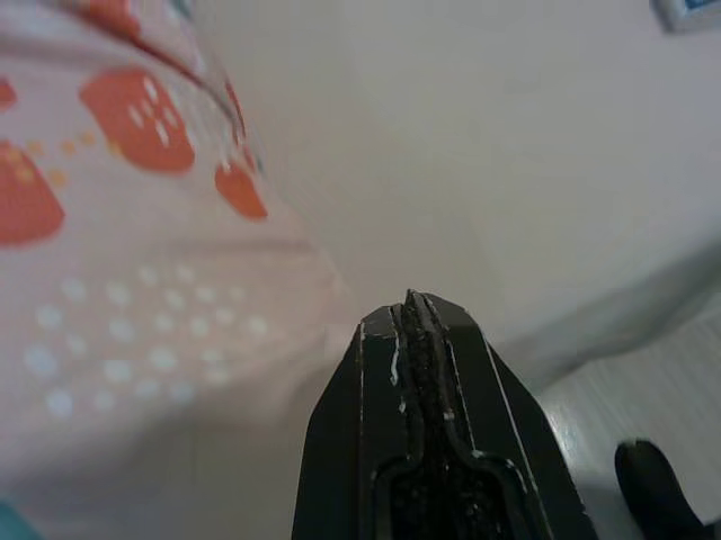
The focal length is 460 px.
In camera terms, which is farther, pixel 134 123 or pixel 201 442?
pixel 134 123

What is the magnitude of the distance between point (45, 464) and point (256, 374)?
1.69 inches

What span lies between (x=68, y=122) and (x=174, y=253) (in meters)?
0.041

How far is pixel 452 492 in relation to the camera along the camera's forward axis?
6.0cm

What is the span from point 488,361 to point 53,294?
0.088 m

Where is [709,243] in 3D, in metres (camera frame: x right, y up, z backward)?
(0.152, 0.013, -0.194)

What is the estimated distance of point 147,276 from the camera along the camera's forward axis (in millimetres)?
101

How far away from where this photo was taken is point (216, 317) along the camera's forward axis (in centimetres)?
10.6

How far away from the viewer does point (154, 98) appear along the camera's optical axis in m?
0.127

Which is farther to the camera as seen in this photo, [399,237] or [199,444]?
[399,237]

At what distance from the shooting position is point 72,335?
90mm

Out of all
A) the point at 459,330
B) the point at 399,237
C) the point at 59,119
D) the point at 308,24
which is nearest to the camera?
the point at 459,330

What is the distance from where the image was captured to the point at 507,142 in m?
0.202

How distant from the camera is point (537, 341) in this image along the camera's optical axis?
7.37 inches

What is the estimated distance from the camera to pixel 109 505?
0.279 feet

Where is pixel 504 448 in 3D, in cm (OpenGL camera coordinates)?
(1.9, -2.5, -6.1)

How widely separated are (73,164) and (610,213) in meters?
0.197

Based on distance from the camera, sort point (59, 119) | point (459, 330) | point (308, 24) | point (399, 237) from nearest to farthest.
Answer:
point (459, 330), point (59, 119), point (399, 237), point (308, 24)

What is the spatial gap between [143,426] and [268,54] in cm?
19.0

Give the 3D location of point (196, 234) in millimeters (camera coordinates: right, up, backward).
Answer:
(-45, 10, -116)

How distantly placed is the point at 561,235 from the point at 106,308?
0.171 metres

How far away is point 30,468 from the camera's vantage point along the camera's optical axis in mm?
82

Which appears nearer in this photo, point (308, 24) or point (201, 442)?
point (201, 442)
